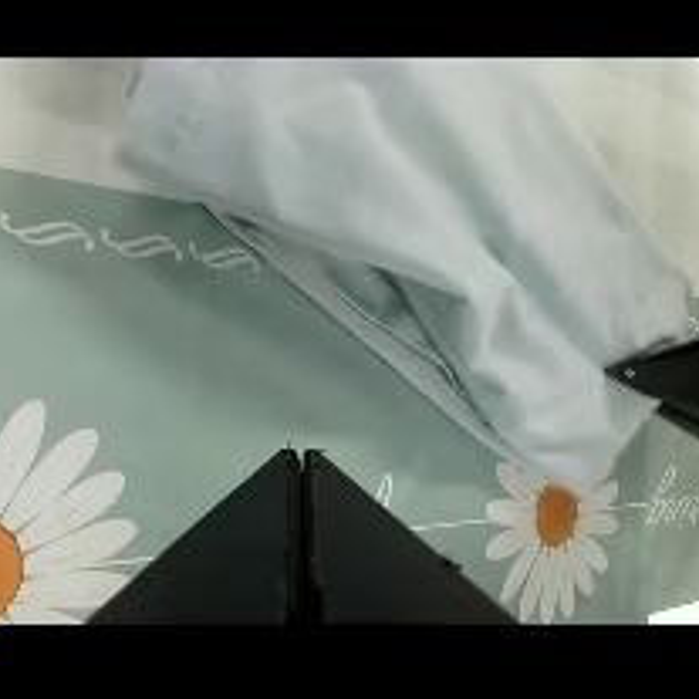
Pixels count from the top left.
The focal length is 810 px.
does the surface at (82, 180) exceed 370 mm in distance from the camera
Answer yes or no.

no

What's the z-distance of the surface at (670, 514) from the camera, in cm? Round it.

54 cm

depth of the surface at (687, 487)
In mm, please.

551 mm

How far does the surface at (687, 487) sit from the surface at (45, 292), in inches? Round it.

18 in

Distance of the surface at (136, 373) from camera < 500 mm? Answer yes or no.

yes

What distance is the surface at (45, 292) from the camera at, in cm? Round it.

27 cm

